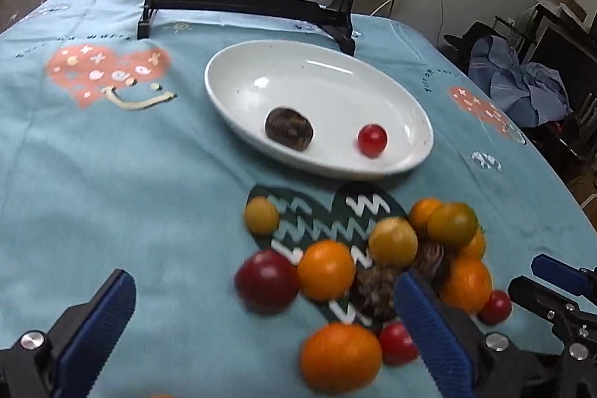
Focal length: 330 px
[request] closer one? the yellow-green fruit at (262, 219) / the white plate
Tell me briefly.
[reply] Closer: the yellow-green fruit
[request] Camera distance of the red tomato at (397, 344)? Answer in a sentence.
[reply] That's 17.2 centimetres.
[request] From this photo, how wide is the yellow-green fruit at (262, 219)? Tell me briefly.
[reply] Looks like 2.6 centimetres.
[request] Report the point-to-point distance between the yellow-green fruit at (262, 219) and the white plate at (253, 78). Tell me briefly.
[reply] Around 21.6 centimetres.
